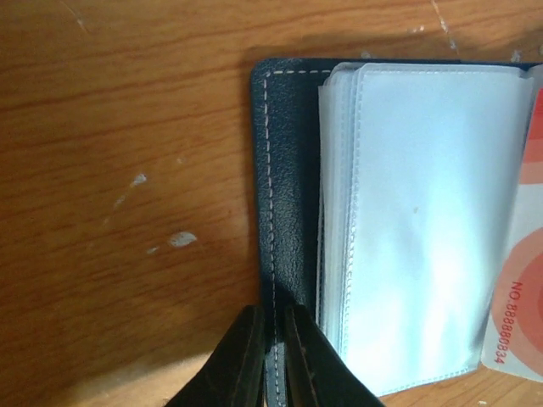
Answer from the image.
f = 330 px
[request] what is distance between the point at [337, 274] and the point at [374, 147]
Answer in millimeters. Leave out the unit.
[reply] 34
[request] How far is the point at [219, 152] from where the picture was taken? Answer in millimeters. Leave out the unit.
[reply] 82
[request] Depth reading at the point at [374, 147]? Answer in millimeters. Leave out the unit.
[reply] 81
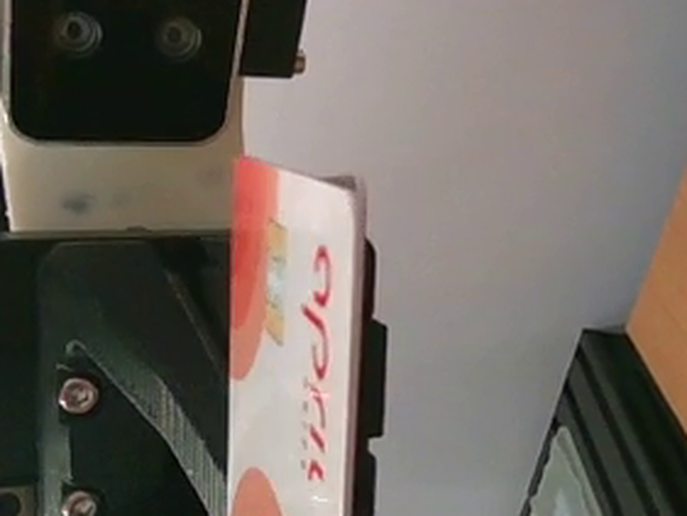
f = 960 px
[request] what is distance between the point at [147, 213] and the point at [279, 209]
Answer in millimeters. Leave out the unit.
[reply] 107
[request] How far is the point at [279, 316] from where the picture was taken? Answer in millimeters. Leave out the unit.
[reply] 88
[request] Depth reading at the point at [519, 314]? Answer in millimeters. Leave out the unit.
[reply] 637
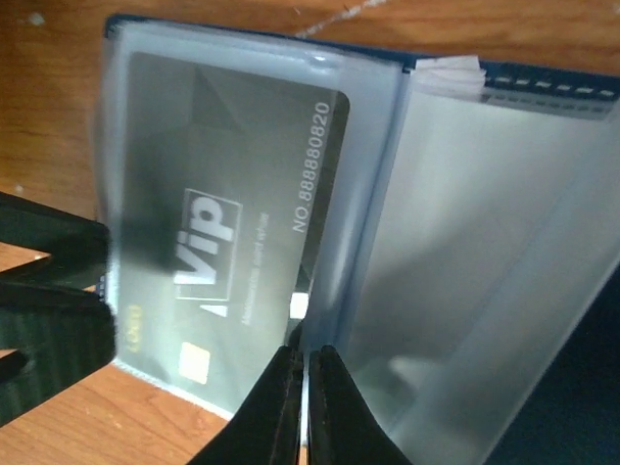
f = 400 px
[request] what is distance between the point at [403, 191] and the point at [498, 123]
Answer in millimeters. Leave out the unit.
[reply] 21
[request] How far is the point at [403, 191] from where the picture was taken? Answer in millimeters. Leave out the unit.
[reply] 81
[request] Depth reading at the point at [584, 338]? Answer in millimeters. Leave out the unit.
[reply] 77
